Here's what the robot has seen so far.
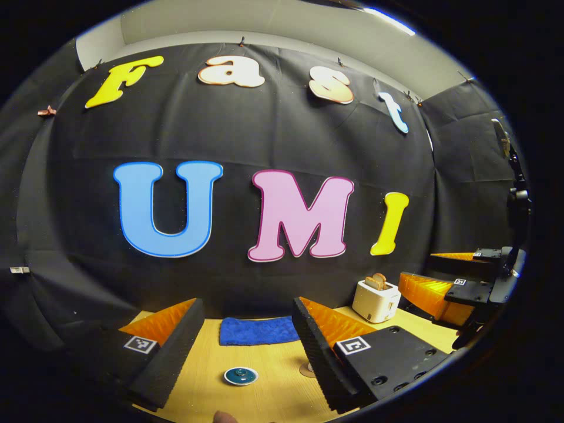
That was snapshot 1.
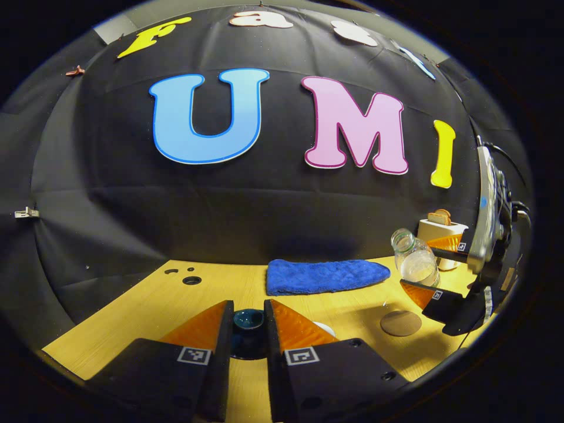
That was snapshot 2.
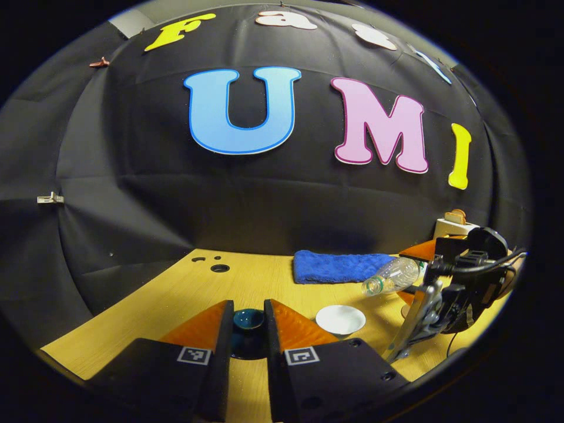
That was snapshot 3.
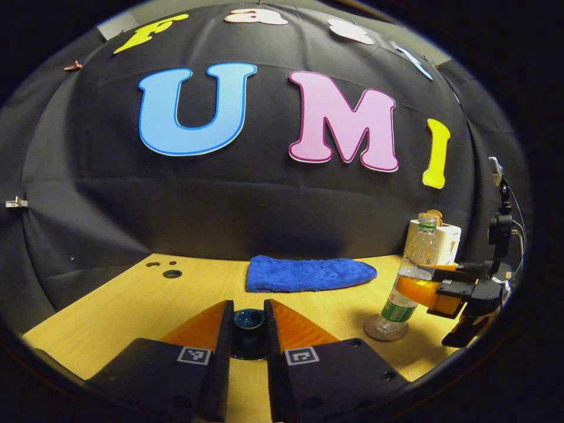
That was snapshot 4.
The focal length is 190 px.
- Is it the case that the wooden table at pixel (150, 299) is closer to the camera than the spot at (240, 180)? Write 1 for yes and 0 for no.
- 1
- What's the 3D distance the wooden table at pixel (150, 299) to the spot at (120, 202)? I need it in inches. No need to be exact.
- 13 inches
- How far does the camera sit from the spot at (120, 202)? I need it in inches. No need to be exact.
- 16 inches
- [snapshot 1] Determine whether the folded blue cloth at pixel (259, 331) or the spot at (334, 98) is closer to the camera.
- the folded blue cloth at pixel (259, 331)
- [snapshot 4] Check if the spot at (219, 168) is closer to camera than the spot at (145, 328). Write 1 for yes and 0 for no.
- 0
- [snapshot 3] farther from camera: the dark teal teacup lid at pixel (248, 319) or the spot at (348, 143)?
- the spot at (348, 143)
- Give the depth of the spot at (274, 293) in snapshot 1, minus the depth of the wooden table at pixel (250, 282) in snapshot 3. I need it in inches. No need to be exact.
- 7 inches
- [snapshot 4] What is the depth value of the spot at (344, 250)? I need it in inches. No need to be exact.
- 22 inches
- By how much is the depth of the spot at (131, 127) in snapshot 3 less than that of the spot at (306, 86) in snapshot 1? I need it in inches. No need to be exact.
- 7 inches
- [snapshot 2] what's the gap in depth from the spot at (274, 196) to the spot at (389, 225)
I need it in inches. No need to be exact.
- 3 inches
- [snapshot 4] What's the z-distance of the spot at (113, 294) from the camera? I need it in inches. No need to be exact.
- 9 inches
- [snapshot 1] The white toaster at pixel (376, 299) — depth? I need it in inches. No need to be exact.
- 23 inches
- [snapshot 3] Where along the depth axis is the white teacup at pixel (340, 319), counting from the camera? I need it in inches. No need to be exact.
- 10 inches
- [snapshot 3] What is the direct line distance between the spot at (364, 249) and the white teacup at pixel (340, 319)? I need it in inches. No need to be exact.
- 15 inches
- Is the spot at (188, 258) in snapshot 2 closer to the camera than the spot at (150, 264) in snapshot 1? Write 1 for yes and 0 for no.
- 0
